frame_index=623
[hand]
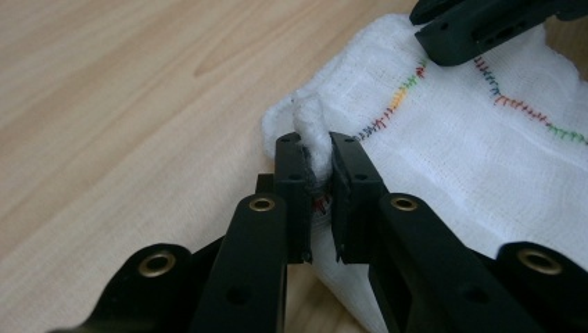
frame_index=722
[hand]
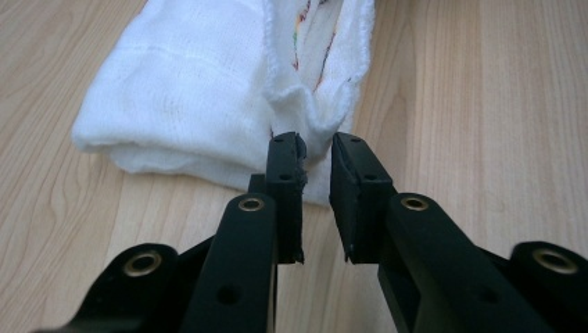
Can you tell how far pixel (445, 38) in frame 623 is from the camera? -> 11.8 cm
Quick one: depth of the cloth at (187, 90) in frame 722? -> 12.8 cm
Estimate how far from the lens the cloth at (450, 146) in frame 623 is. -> 11.0 cm
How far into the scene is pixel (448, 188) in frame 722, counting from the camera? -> 13.1 cm
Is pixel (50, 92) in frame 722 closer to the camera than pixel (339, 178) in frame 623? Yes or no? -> no
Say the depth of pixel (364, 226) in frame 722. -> 8.1 cm
